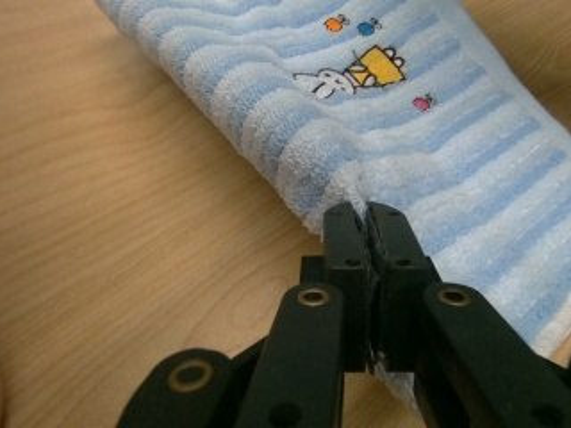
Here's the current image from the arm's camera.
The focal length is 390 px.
**Is the gap between the camera and point (59, 252) smaller than 8 cm?**
no

**Estimate the camera's range to point (336, 266). (Unit: centimetres)**
7.9 cm

**How much distance separates the camera from point (541, 157)? (Unit: centimetres)**
17.4 cm

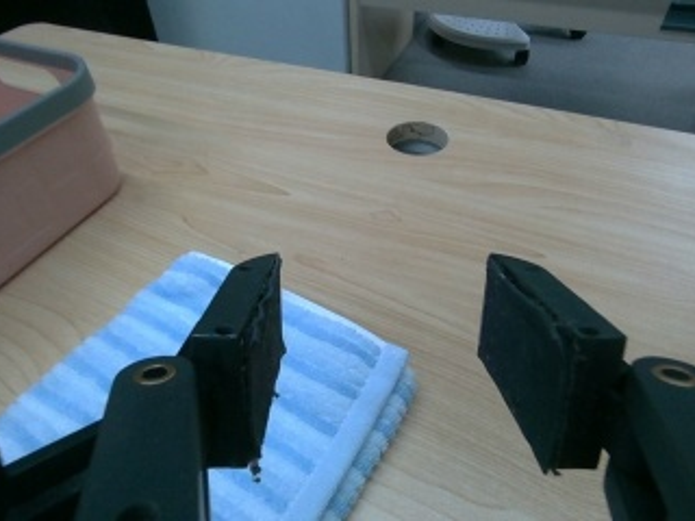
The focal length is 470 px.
**Is the gap between the camera and point (385, 313) smaller than 19 cm?**
no

**Estimate the camera's range to point (461, 452). (Unit: centimetres)**
20.9 cm

**How much distance separates the camera from point (287, 166)? (Unit: centimetres)**
36.1 cm

